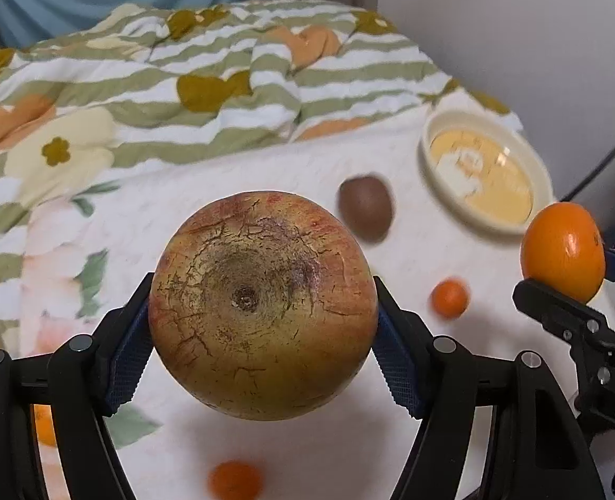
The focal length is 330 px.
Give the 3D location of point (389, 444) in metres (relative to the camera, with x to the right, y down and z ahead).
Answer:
(0.069, 0.157, 0.221)

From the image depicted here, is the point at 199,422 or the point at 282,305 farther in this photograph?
the point at 199,422

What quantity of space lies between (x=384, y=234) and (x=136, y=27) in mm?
1007

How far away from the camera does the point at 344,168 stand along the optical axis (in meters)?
0.348

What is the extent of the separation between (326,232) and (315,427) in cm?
19.7

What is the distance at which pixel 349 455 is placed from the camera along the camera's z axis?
0.215 metres

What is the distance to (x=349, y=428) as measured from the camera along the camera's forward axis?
0.226 metres

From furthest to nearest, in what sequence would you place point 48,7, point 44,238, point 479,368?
point 48,7, point 44,238, point 479,368

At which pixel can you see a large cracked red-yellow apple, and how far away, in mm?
(261,307), 78 mm

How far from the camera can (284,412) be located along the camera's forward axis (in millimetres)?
82

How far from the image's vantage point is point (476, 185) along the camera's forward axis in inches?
13.95

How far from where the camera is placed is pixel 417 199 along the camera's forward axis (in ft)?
1.114

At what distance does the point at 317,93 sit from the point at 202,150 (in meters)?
0.336

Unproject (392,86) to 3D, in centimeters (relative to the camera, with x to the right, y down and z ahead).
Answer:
(23.1, -40.6, 73.9)

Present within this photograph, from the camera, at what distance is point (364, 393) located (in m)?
0.241

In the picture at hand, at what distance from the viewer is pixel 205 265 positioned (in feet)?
0.268

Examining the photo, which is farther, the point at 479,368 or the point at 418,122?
the point at 418,122

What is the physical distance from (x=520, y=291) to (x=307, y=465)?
0.188 m
